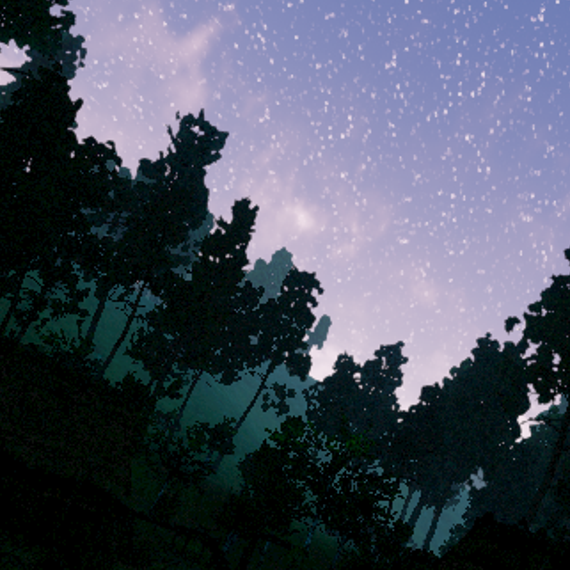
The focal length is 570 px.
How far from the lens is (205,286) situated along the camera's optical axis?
68241 mm

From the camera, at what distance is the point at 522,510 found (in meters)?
70.9

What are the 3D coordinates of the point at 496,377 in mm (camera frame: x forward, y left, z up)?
(77821, -29682, -12995)

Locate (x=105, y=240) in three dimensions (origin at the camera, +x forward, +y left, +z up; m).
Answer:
(71.33, 21.80, 5.15)

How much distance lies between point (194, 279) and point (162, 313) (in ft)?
18.1

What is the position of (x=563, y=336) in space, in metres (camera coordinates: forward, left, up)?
(69.38, -34.77, -6.45)

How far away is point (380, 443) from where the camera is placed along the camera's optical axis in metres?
72.0

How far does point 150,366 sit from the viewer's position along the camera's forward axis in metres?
65.3

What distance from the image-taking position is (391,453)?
72.8 m

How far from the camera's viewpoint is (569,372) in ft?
210

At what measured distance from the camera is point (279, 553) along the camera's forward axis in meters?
54.9

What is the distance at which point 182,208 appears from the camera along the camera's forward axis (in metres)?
70.2

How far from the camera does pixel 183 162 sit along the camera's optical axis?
8215cm
